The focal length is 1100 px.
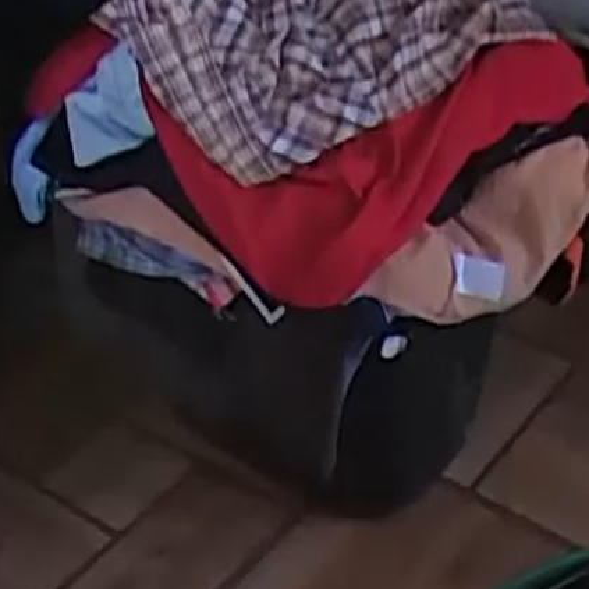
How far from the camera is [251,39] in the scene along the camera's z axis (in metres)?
1.026

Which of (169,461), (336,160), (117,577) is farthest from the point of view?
(169,461)

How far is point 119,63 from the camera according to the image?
3.500 ft

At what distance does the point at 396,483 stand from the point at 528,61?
19.73 inches

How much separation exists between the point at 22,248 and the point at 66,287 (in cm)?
7.7

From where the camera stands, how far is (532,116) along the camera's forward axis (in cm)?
109.0

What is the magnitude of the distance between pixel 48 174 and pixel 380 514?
1.782ft

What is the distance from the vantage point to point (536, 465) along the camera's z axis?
4.436 ft

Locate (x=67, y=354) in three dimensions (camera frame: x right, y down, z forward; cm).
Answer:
(-30.5, 8.2, 151.2)

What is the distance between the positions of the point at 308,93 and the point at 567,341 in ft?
2.382

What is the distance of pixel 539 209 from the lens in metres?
1.071

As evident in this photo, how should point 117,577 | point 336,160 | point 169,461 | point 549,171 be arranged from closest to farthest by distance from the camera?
point 336,160
point 549,171
point 117,577
point 169,461

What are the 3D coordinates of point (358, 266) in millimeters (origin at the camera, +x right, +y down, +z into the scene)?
(61, -26, 1052)

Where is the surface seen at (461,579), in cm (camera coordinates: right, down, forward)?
(18.9, 32.5, 121.5)

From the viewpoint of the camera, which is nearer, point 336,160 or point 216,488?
point 336,160

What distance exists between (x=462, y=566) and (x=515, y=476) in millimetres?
161

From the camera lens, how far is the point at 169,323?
1.088 metres

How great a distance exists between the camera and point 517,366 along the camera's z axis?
1.547 meters

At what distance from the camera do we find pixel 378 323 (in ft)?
3.261

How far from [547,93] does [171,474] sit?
25.75 inches

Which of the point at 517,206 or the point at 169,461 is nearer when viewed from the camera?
the point at 517,206

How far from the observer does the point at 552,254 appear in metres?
1.080
